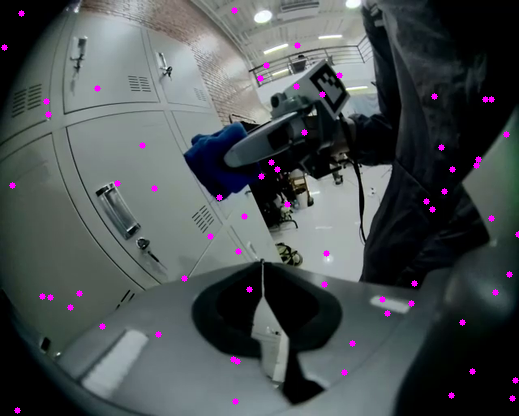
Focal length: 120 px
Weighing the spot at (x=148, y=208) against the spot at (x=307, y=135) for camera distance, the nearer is the spot at (x=307, y=135).
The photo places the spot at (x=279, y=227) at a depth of 140.3 centimeters.
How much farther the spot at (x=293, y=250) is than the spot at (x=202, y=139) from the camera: 102.3 centimeters.
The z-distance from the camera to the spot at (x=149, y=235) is 18.5 centimeters.
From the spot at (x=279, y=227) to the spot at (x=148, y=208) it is 131.2 centimeters.
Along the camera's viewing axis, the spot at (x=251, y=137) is 11.2 centimeters out.
